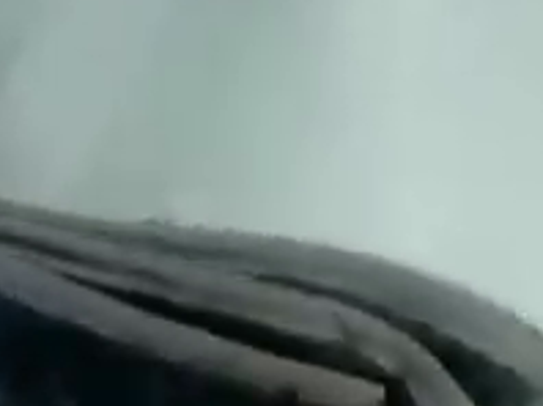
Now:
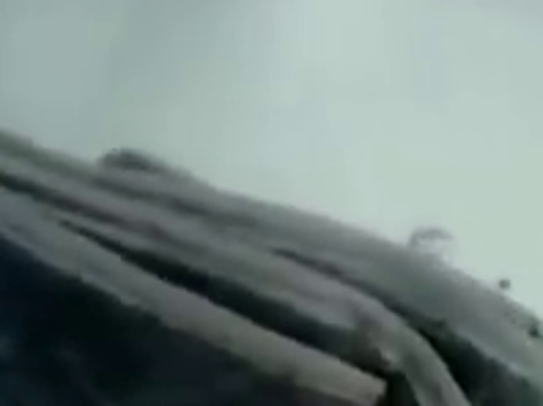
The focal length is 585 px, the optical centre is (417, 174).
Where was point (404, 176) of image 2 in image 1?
[470, 232]
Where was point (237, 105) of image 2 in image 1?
[285, 148]
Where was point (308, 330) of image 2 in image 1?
moved
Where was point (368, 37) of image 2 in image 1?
[439, 55]
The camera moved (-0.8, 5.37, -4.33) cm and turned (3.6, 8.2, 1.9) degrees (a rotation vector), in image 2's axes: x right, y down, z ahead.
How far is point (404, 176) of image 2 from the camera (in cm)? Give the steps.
In image 1: (470, 232)
Lens distortion: small
Corrected for the turn = (470, 232) rotated by (-3.6, -8.2, -1.9) degrees = (389, 269)
Parallax in y = 269 - 176 = 93 px
Pixels from centre = 269 - 174 = 95 px
Depth = (focal length * move down - pixels from centre * move ahead) / parallax = (585 * 5.37 - 95 * (-4.33)) / 93 = (3141.45 - (-411.35)) / 93 = 3552.8 / 93 = 38.2 cm
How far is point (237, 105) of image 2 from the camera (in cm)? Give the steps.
In image 1: (285, 148)
Lens distortion: too large to triangulate
Depth by eye: about 36.7 cm
